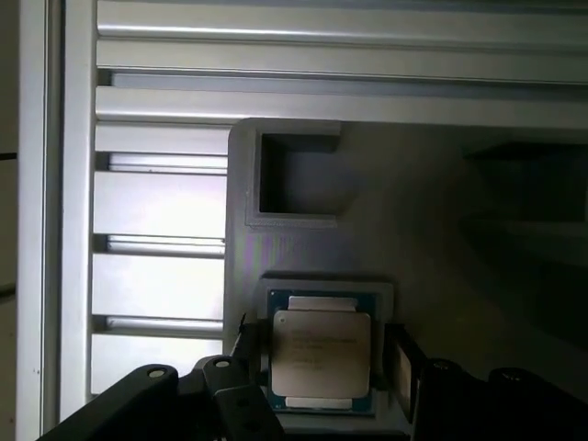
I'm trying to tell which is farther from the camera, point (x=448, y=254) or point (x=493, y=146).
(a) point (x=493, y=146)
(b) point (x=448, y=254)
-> b
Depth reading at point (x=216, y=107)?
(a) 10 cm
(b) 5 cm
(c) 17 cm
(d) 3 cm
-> c
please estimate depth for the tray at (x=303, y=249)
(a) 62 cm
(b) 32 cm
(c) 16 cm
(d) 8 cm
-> c
